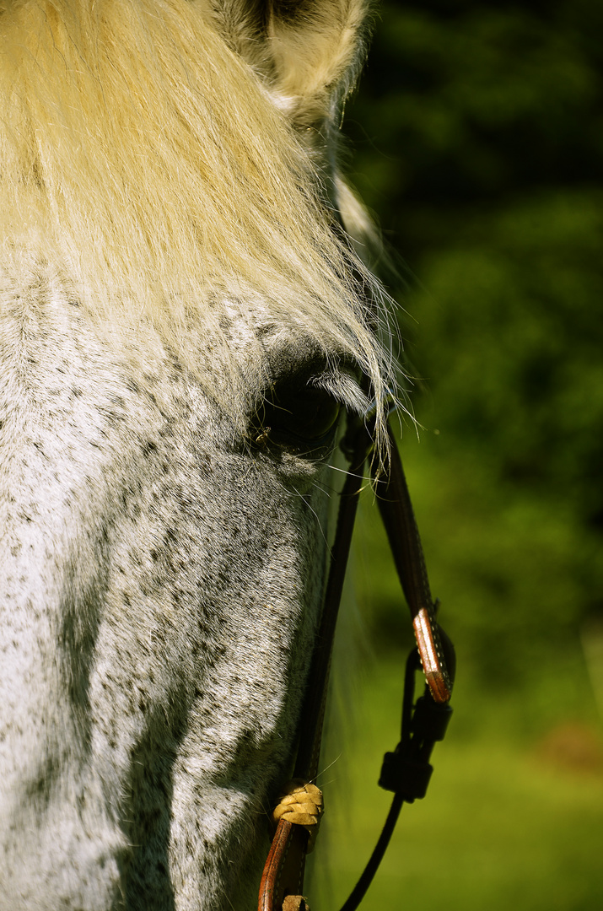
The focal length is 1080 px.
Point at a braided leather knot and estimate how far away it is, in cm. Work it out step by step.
Location: (300, 806)
Endpoints: (292, 778), (314, 846)
Size in the image = √((314 − 292)² + (846 − 778)²) = 71 px
Real size ≈ 3.0 cm
Depth = focal length × real size / size in the image = 1080 × 3.0 / 71 = 45.6 cm
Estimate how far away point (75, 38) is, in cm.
46.6
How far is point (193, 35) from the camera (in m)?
0.488
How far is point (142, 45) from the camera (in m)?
0.472
